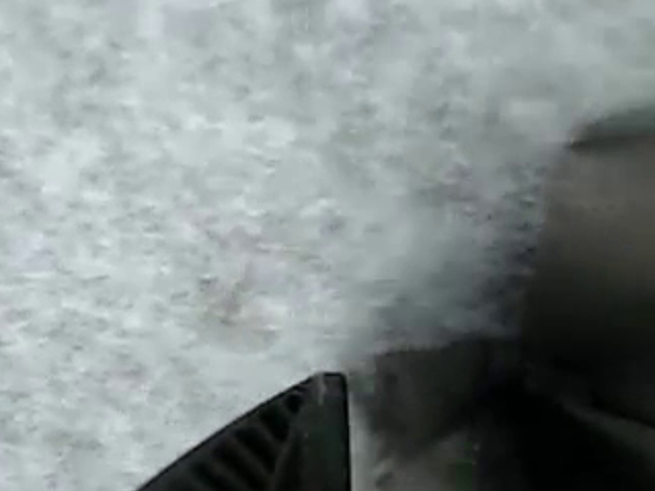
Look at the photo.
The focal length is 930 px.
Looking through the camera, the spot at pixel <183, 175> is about 0.105 meters away.
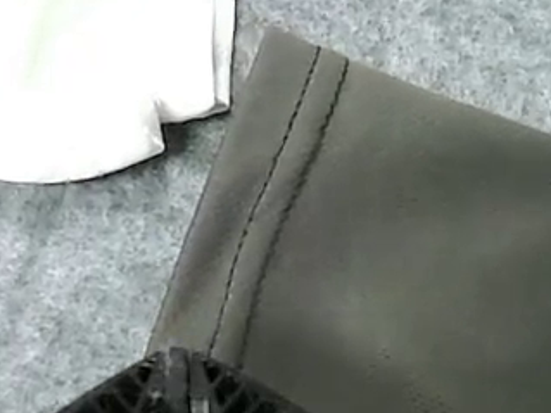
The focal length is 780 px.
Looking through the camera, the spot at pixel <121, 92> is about 0.153 meters away.
